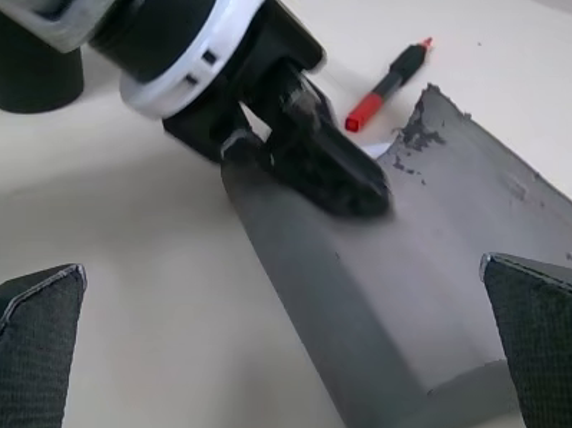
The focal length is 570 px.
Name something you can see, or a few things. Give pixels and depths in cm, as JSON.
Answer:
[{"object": "red marker", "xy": [390, 80], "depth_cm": 36.5}]

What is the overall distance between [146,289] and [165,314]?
1.6 cm

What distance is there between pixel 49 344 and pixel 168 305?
0.461ft

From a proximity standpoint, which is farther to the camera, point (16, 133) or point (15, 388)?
point (16, 133)

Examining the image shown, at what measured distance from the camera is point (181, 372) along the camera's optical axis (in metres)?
0.20

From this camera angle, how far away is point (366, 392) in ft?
0.60

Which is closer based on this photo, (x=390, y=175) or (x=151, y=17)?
(x=151, y=17)

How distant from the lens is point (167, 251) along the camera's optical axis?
0.24 m

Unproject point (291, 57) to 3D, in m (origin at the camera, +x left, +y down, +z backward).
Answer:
(-0.002, -0.059, -0.220)

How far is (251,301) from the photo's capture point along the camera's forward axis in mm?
225

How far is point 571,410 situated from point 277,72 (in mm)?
166

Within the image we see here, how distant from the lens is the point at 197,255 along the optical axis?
0.24m

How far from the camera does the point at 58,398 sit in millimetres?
83

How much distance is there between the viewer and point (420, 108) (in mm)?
251

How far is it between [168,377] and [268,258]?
6.8 centimetres

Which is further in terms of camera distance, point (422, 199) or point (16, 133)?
point (16, 133)

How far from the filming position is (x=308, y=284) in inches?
8.64

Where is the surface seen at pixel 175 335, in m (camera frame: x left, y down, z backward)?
(0.042, 0.046, -0.209)
